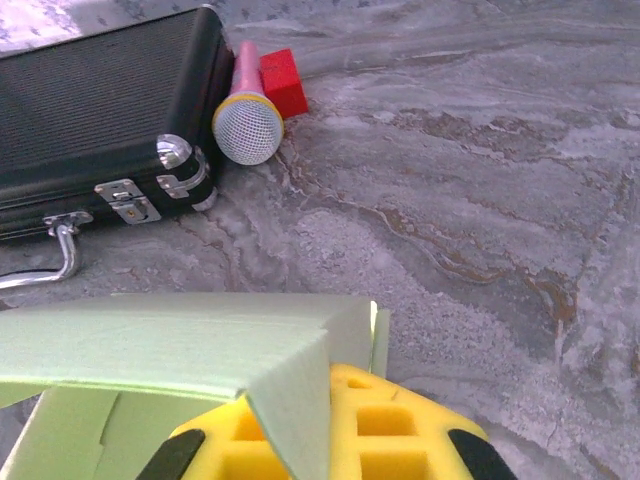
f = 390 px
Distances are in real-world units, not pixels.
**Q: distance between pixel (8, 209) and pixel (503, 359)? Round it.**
32 centimeters

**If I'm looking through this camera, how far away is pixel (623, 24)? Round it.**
32 centimeters

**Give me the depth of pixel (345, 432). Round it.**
6 centimeters

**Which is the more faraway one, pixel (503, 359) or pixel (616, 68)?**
Pixel (616, 68)

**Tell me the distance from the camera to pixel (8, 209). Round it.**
27 centimeters

